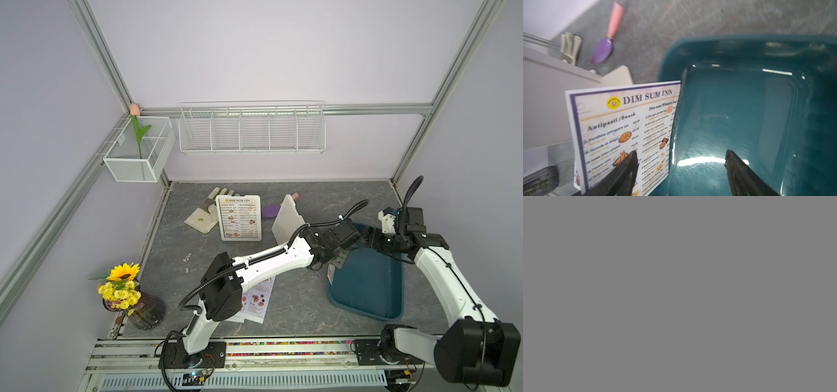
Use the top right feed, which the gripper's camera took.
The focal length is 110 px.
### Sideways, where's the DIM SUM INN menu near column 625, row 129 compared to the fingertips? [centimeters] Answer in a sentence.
The lateral move that lines the hand up with the DIM SUM INN menu near column 625, row 129 is 7.0 cm left.

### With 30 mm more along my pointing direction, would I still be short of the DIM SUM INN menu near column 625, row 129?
yes

